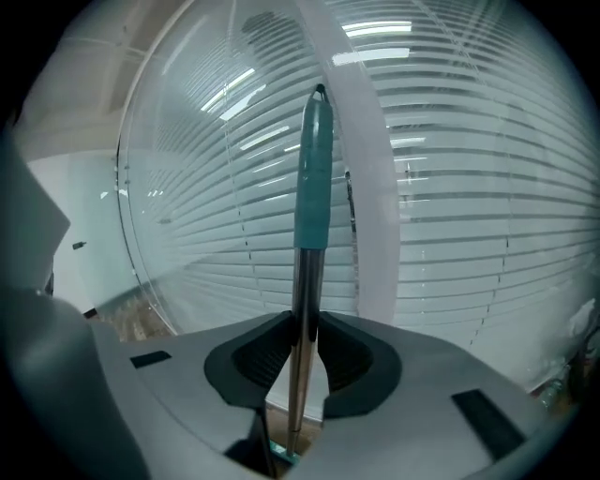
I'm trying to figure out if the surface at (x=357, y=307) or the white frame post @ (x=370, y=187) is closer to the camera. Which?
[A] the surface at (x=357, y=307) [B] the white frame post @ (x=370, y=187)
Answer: B
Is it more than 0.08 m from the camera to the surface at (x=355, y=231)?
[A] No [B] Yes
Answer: B
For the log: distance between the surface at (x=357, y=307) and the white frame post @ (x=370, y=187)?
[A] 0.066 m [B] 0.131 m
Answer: B
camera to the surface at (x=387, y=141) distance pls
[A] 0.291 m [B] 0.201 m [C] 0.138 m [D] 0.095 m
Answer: D
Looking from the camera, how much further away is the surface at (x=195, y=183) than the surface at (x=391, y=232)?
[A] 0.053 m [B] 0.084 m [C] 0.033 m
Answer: B
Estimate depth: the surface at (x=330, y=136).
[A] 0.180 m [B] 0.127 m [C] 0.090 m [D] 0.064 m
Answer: C
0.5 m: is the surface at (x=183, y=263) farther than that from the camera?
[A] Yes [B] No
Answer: B
